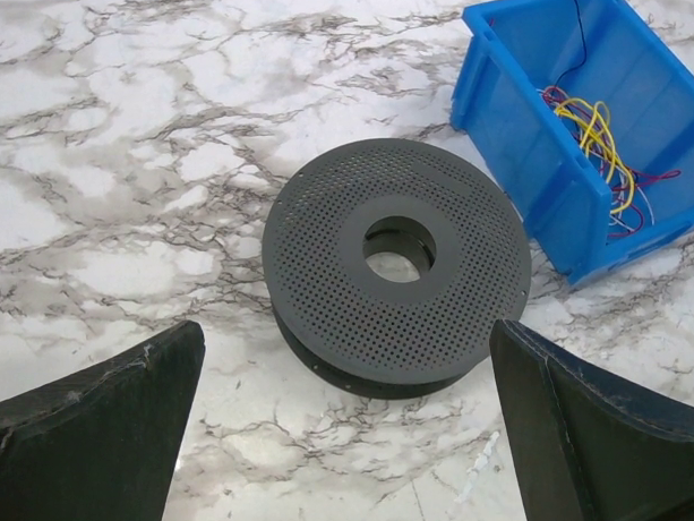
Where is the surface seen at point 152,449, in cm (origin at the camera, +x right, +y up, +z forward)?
(-4.5, -4.3, 11.4)

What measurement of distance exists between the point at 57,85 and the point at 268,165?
0.227m

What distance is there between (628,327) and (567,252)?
9.1 centimetres

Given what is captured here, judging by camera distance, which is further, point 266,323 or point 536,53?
point 536,53

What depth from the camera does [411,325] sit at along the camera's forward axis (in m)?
0.335

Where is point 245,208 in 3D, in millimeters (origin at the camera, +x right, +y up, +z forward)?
(-90, 46, 444)

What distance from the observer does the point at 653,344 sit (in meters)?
0.407

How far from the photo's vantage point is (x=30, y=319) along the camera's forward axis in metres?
0.391

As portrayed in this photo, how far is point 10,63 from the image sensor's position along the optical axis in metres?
0.501

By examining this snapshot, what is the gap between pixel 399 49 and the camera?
0.543 meters

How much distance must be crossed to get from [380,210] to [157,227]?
198mm

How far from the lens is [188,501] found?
34.1 cm

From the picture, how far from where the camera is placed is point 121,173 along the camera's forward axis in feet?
1.486

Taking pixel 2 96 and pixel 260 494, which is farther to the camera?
pixel 2 96

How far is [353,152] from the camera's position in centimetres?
39.4

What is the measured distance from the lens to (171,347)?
0.412 feet

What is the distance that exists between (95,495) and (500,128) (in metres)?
0.422

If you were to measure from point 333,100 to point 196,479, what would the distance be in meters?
0.367

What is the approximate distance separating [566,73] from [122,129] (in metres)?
0.450

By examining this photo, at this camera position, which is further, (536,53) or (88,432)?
(536,53)

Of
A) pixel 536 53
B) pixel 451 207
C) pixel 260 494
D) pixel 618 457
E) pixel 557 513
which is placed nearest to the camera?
pixel 618 457

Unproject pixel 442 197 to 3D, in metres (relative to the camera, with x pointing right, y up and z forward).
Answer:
(0.075, 0.049, 0.381)

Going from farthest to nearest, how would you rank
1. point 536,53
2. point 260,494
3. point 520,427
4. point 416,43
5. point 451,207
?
point 416,43 → point 536,53 → point 451,207 → point 260,494 → point 520,427
